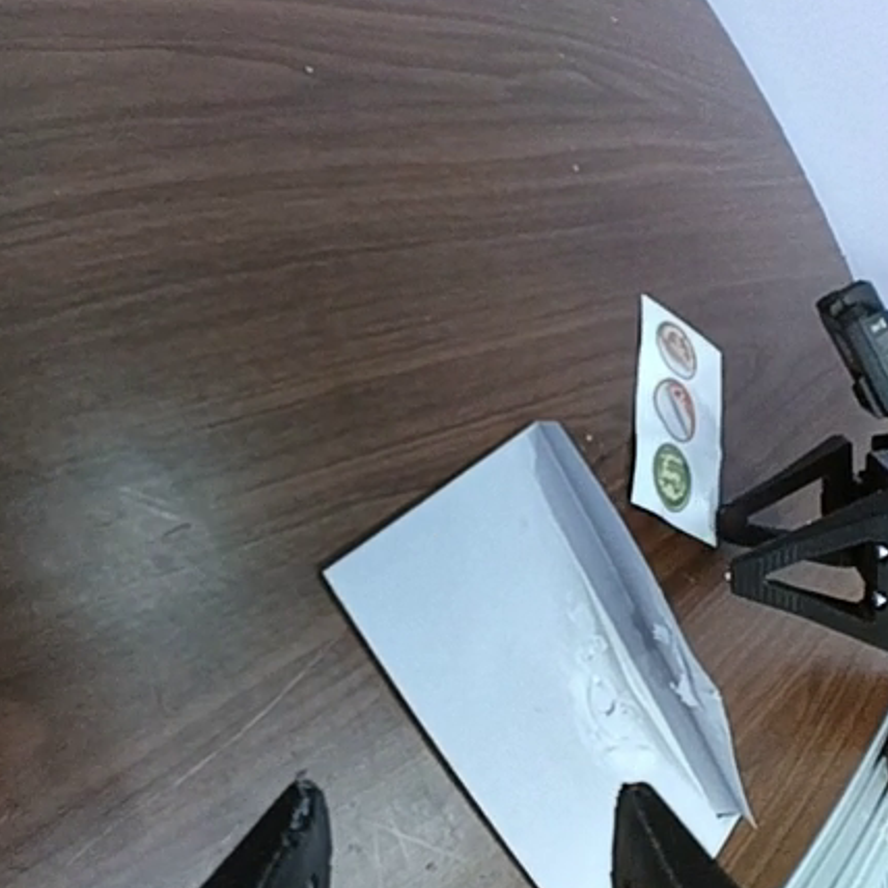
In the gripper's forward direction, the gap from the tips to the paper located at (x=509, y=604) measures 13.9 cm.
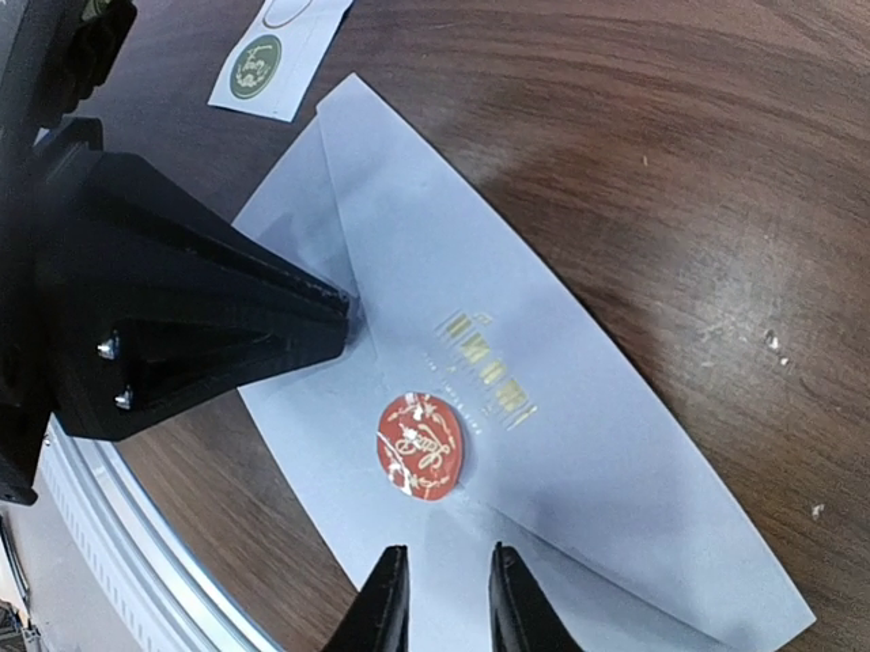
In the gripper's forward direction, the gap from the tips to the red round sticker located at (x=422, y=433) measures 4.1 cm.
